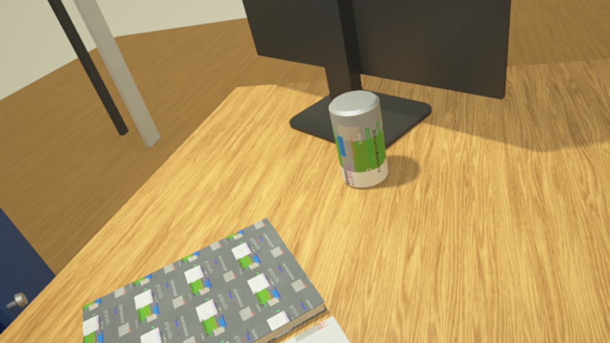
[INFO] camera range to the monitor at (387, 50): 24 inches.
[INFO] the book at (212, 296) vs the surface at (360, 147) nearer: The book at (212, 296).
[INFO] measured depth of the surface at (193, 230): 23 inches.
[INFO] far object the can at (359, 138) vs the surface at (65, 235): The surface at (65, 235).
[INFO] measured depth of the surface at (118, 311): 19 inches.
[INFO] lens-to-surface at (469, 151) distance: 24 inches.
